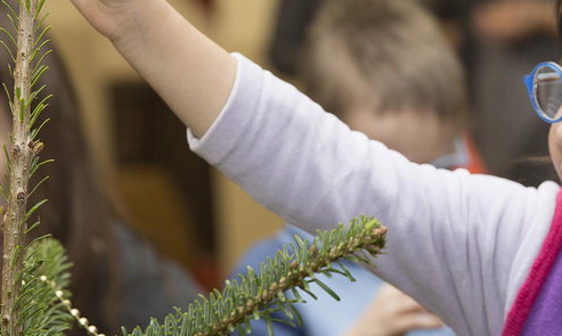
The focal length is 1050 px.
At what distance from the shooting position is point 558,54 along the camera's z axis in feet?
6.92

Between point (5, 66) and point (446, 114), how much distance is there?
59 centimetres

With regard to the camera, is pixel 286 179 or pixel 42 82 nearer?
pixel 286 179

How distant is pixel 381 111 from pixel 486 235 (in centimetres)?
58

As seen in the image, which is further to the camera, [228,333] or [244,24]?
[244,24]

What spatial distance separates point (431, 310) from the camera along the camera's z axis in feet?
2.80

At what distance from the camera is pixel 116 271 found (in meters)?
1.25

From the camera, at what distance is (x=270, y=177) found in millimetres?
766

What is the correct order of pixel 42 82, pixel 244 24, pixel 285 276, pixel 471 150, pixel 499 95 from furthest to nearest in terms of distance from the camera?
1. pixel 244 24
2. pixel 499 95
3. pixel 471 150
4. pixel 42 82
5. pixel 285 276

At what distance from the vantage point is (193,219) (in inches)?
168

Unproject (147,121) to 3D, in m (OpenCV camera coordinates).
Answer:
(-0.54, -0.19, 4.25)

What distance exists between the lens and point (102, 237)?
4.11ft

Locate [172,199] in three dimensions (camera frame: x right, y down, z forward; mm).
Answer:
(-291, 85, 2855)

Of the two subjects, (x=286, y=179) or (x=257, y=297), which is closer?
(x=257, y=297)

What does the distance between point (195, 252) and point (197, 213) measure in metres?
1.10

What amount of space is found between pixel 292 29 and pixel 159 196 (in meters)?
0.57

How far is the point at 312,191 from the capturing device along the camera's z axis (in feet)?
2.54

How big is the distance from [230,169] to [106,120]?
10.6 ft

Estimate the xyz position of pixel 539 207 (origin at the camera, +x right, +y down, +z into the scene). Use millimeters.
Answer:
(213, 33, 857)

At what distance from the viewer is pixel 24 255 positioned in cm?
55

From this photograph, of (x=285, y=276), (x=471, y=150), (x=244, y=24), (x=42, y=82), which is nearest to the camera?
(x=285, y=276)

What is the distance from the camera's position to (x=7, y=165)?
0.55 metres

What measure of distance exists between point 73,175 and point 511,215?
579 mm
